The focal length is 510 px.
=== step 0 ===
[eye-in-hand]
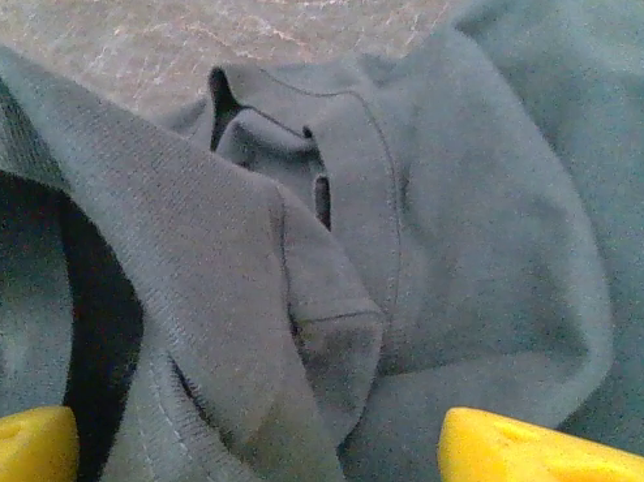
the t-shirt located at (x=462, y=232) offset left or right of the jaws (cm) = right by 6.8
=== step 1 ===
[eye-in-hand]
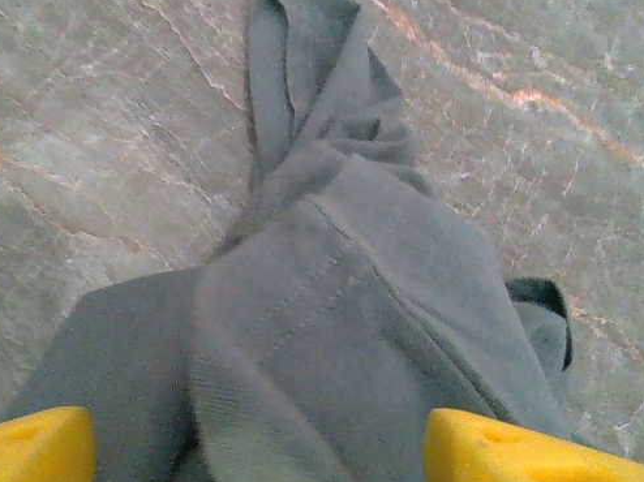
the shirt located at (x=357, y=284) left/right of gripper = right
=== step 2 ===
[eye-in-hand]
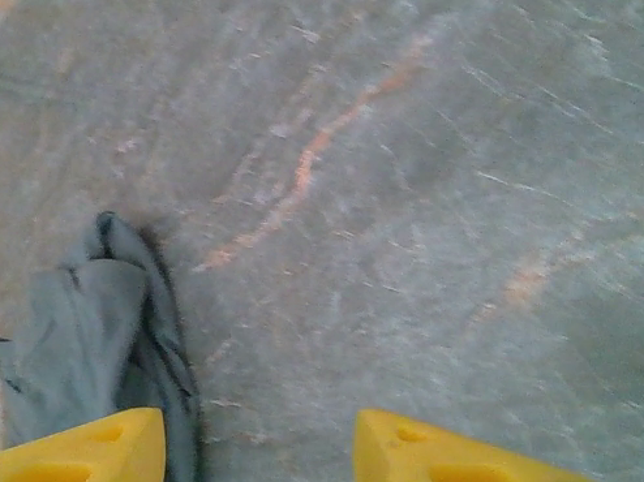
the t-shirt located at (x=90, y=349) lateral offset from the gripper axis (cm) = left by 9.7
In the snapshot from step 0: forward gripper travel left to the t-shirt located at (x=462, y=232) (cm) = 8.6
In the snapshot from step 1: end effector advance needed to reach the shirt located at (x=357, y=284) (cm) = 3.1
